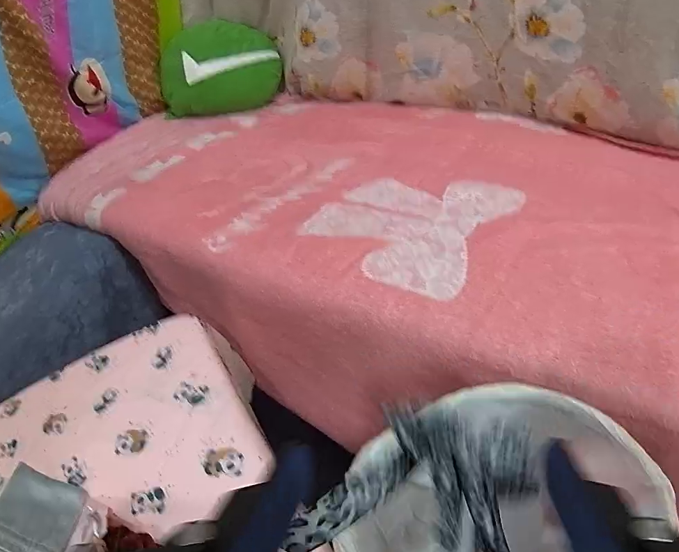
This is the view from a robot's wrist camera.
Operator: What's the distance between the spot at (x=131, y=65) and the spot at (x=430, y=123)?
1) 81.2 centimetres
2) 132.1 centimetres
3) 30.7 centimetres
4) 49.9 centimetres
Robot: 1
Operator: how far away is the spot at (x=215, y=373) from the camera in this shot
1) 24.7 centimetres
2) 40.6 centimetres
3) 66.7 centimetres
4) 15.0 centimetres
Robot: 2
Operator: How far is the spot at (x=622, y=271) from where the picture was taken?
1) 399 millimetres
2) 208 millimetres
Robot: 1
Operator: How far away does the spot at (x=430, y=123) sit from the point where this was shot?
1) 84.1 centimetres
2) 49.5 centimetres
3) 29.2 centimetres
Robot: 1
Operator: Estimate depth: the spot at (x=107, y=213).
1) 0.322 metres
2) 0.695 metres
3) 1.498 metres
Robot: 2
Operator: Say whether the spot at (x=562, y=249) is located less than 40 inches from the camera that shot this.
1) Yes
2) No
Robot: 1
